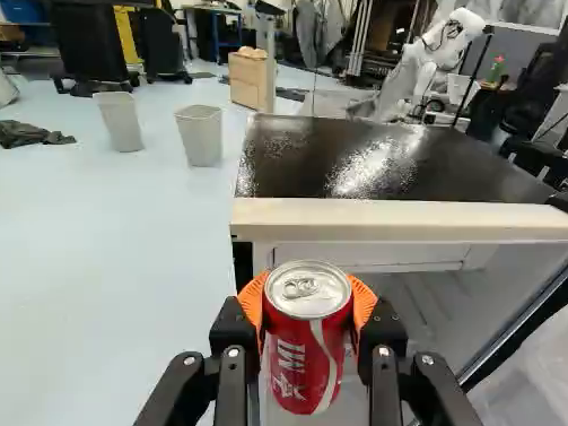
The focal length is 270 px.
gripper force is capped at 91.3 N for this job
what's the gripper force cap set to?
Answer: the gripper force is capped at 91.3 N.
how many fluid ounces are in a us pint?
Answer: there are 16 us fluid ounces in a us pint.
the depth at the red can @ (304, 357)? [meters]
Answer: About 0.15 m.
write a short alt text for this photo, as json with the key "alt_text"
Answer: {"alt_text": "a gripper holding a red soda can in a cluttered workshop with a pale floor"}
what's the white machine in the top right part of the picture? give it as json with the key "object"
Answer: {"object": "robot arm"}
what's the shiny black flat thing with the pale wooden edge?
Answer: a tabletop or countertop
